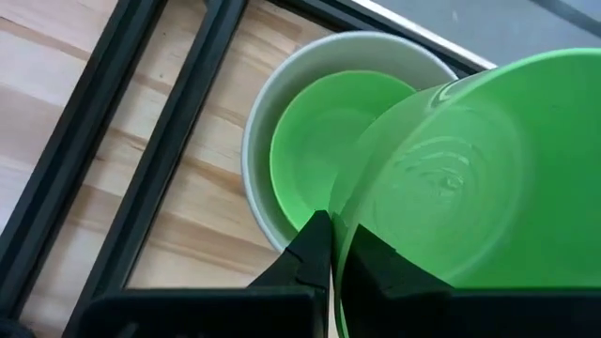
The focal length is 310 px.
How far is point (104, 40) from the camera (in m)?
0.208
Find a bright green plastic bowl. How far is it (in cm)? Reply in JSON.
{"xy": [339, 104], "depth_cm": 22.8}
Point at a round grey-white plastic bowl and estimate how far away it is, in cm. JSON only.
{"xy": [351, 51], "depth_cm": 18.8}
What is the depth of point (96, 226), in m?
0.212
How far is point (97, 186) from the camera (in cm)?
21.4
